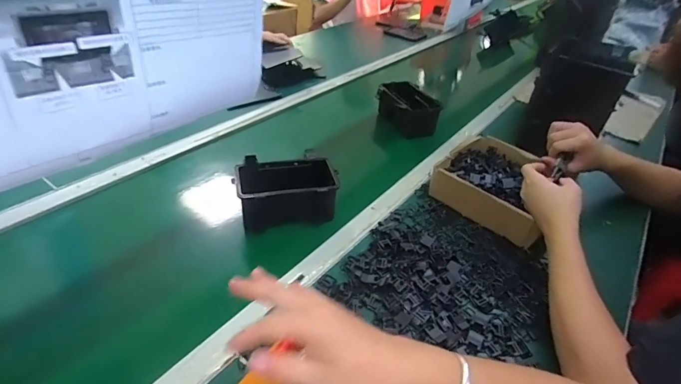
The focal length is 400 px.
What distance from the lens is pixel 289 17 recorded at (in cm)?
194.5

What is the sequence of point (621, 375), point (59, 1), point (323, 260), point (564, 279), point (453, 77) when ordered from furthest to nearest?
1. point (453, 77)
2. point (323, 260)
3. point (564, 279)
4. point (621, 375)
5. point (59, 1)

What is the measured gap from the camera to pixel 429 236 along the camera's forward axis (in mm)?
687

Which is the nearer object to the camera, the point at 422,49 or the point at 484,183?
the point at 484,183

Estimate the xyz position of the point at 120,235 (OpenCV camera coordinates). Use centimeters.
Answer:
(-93.9, 18.4, 169.1)

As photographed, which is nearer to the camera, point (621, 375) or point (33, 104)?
point (33, 104)

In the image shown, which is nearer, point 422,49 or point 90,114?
point 90,114

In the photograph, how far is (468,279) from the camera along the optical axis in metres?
0.623

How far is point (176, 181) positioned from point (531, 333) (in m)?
1.558

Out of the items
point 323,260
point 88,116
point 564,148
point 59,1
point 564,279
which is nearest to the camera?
point 59,1

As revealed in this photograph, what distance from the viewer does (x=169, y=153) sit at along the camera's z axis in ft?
2.708

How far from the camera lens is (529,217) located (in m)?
0.652

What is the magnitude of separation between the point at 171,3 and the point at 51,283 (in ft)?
5.089

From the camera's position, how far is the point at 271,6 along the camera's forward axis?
190.2 cm

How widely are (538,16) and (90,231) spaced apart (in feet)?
7.397

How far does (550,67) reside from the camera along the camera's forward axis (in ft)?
2.986

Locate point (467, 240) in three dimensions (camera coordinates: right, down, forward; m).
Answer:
(0.220, 0.085, 0.691)

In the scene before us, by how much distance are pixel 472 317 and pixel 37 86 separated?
1.799ft

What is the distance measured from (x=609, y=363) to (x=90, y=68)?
0.572 metres

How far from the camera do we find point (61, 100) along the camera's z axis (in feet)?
0.859

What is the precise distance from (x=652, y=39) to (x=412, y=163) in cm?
112.4

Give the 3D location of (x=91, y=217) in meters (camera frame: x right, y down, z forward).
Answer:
(-1.014, 0.105, 1.615)

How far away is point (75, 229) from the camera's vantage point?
5.200ft
